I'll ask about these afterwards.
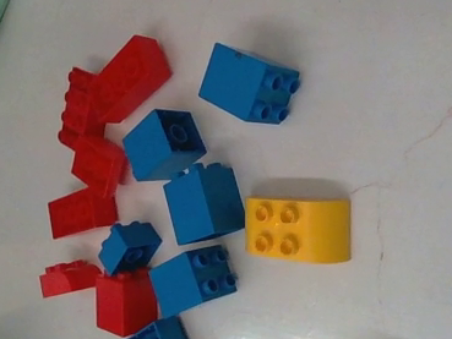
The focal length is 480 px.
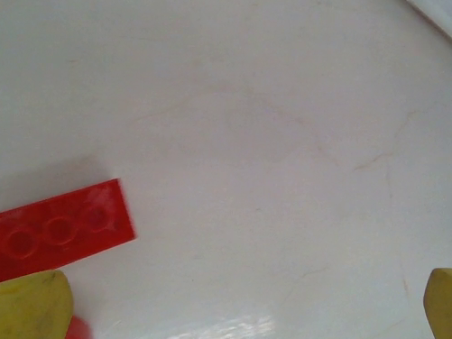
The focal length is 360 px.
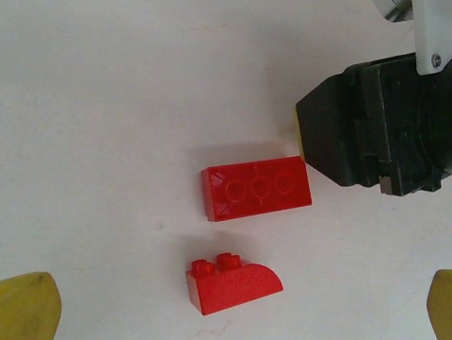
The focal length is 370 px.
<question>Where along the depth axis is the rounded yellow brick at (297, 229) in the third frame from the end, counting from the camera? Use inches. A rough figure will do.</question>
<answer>10</answer>
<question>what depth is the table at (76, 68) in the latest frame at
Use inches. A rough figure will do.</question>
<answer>9</answer>
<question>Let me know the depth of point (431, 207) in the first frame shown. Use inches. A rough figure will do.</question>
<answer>9</answer>
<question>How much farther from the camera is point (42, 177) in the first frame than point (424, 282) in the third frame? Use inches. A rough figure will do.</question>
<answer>7</answer>
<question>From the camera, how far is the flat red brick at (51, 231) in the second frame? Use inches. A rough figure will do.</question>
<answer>6</answer>
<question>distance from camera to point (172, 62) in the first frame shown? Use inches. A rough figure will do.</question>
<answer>13</answer>
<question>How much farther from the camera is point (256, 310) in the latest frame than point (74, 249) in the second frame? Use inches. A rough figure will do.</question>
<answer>3</answer>
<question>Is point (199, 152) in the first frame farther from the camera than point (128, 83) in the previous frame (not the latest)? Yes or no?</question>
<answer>yes</answer>
